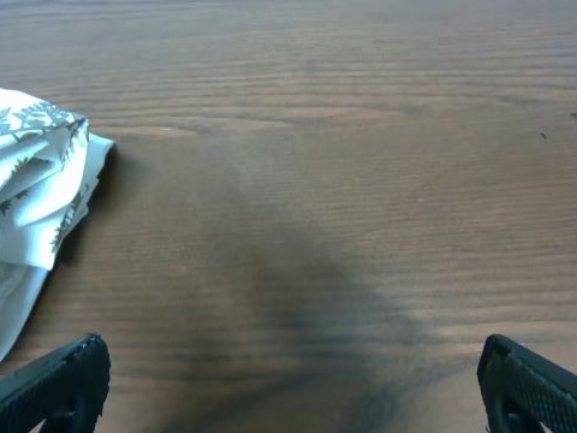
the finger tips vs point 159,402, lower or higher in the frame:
Higher
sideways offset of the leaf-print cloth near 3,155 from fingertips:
12 cm left
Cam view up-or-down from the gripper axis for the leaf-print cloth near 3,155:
Up
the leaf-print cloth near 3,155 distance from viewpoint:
16 cm
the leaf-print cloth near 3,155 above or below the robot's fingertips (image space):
Above
